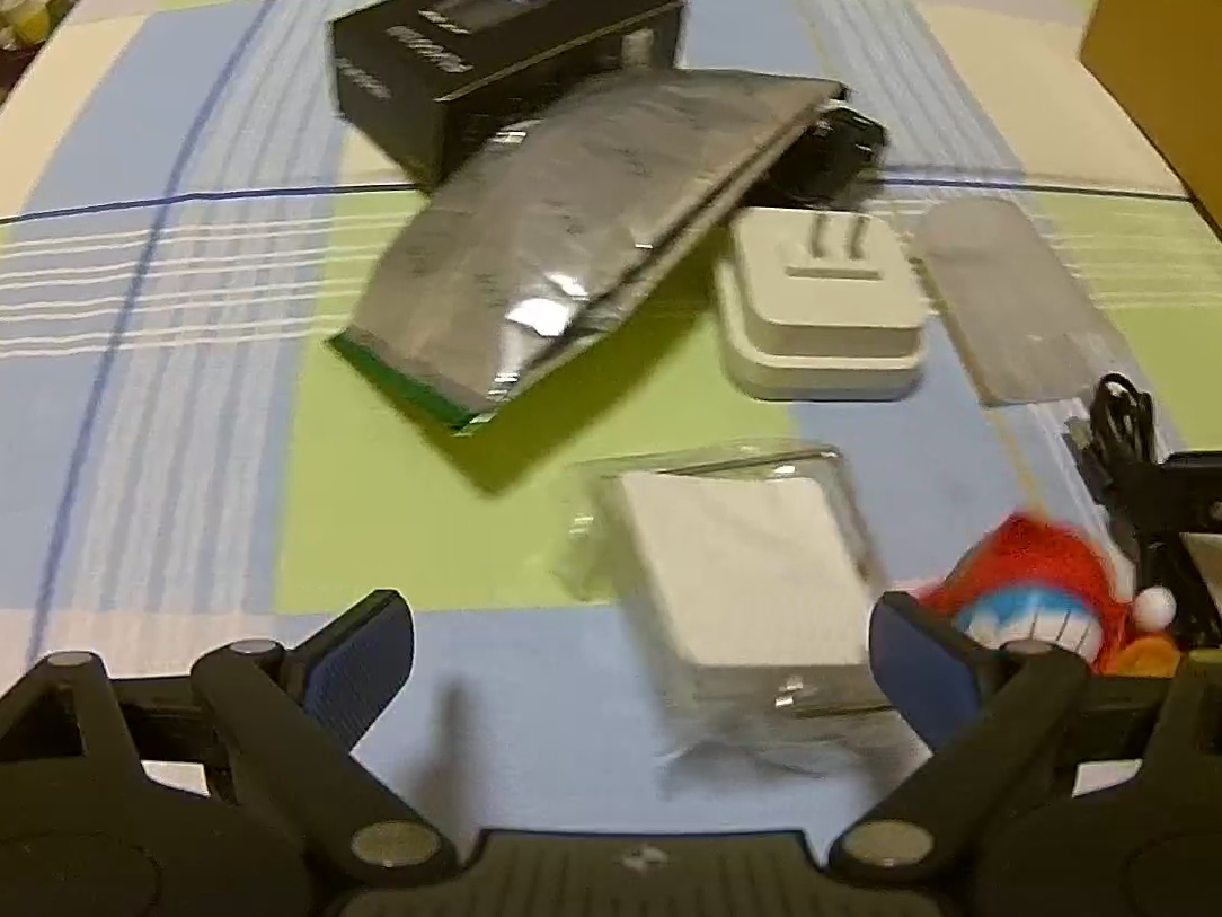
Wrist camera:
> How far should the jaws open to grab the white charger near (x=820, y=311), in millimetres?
Probably around 65 mm.
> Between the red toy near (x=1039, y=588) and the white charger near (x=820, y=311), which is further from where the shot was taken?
the white charger
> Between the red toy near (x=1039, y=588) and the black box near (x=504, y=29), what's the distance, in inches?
I get 10.2 in.
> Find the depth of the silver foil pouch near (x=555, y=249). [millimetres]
That's 227 mm.
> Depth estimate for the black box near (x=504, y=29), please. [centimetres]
Roughly 29.3 cm from the viewpoint.
